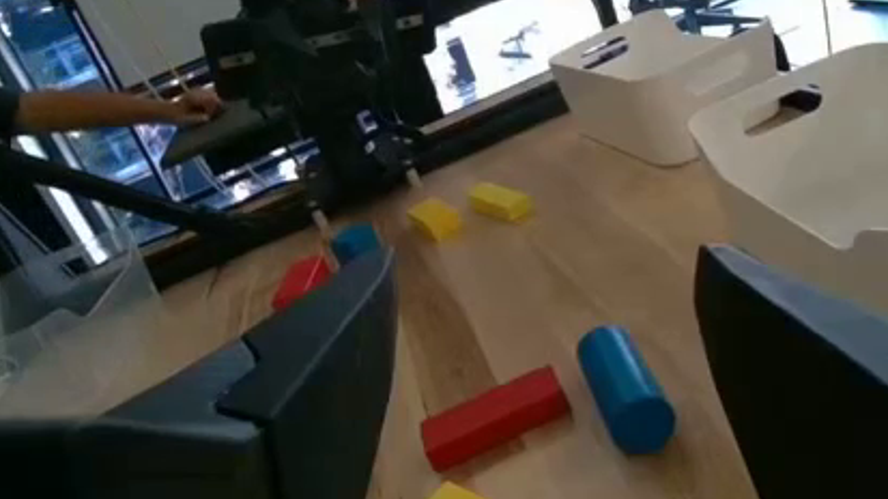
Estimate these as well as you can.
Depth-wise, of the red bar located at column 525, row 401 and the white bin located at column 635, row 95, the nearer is the red bar.
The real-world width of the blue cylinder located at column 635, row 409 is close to 3 centimeters.
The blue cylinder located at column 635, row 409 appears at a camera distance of 31 centimeters.
